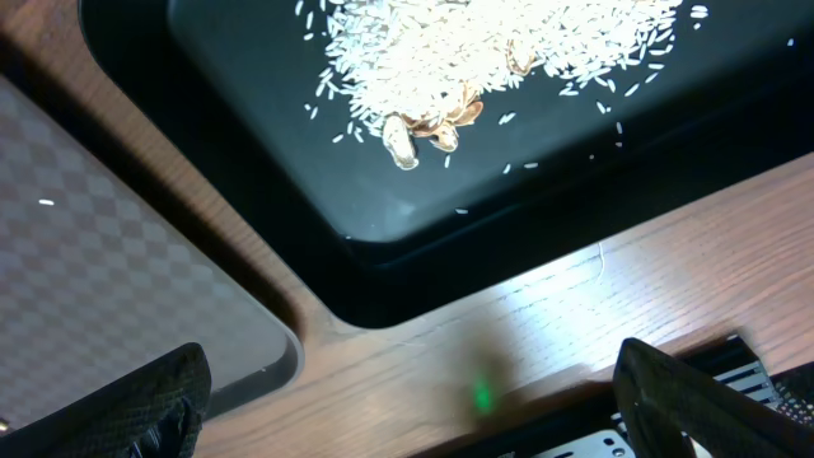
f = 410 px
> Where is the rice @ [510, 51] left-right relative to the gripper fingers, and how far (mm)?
45 right
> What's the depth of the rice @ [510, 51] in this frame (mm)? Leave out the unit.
175
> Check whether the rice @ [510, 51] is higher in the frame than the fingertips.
yes
